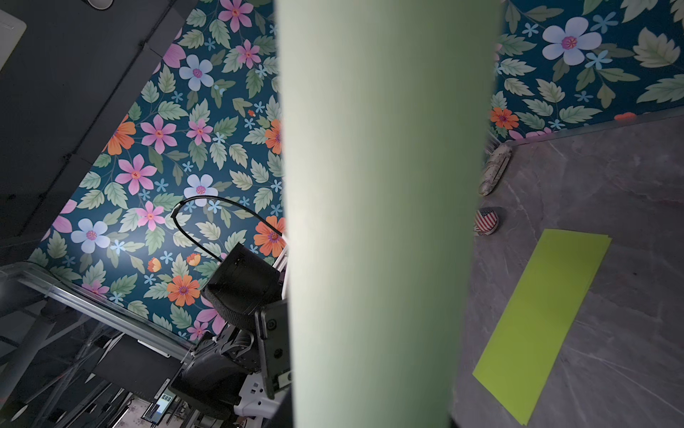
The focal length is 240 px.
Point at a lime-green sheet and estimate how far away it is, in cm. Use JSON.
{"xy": [523, 346], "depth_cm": 39.8}
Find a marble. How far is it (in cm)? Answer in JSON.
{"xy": [602, 182], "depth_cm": 43.7}
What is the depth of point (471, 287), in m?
0.559
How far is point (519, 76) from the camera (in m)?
0.561
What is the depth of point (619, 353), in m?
0.302
